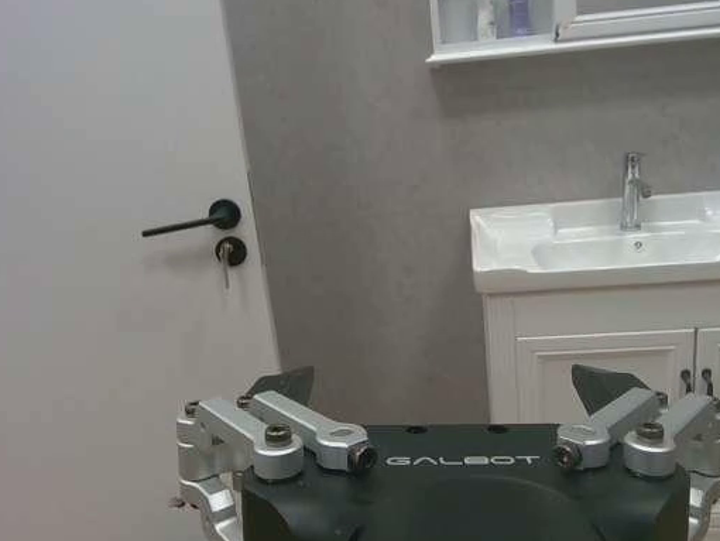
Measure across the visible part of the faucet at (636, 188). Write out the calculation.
True size ~ 18.2 cm
Opposite edges: (634, 230), (639, 152)
Size in pixels = sqrt((639 - 634)**2 + (230 - 152)**2) = 78 px
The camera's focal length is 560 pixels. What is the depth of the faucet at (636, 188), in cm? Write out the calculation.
Distance from the camera = focal length * true size / size in pixels = 560 * 18.2 / 78 = 130.7 cm
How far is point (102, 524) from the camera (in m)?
1.021
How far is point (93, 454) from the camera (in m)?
0.982
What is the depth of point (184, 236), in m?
0.901
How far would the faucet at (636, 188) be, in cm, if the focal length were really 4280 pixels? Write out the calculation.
Distance from the camera = focal length * true size / size in pixels = 4280 * 18.2 / 78 = 998.7 cm
